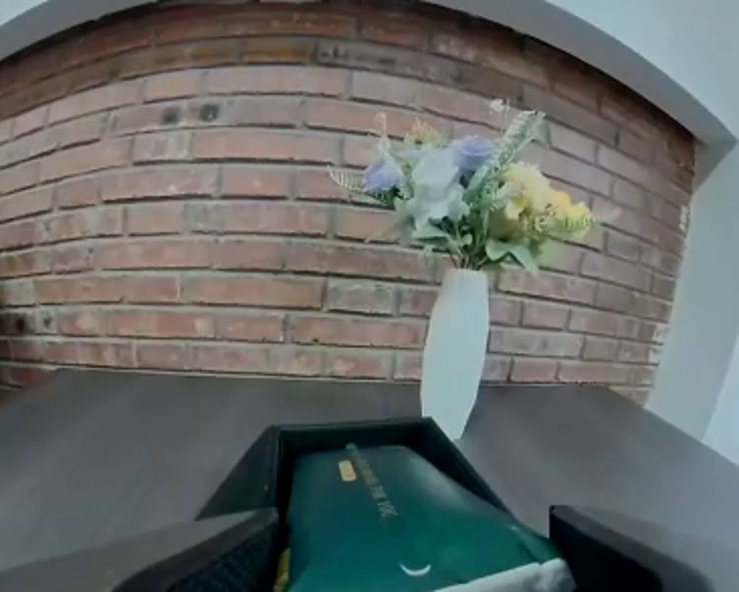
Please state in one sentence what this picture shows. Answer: The picture shows a dark green packet-like item in a black open container between two gripper fingers, with a white vase of flowers on a dark table in front of a brick wall.
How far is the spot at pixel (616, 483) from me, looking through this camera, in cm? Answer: Approx. 23.8 cm
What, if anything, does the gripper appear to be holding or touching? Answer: Apparently a dark green, packet-like item.
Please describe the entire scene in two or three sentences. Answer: A dark tabletop stands against a red brick wall framed by a pale, curved-looking border. A white vase holding purple, pale and yellow flowers with green foliage stands on the table. In the foreground, dark gripper fingers flank a glossy green item with gold-toned markings, which lies in a black open container.
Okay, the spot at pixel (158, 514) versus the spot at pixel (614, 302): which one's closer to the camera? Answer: The spot at pixel (158, 514)
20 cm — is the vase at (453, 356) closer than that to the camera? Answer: No
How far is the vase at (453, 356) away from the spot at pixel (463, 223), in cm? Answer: Approx. 14.7 cm
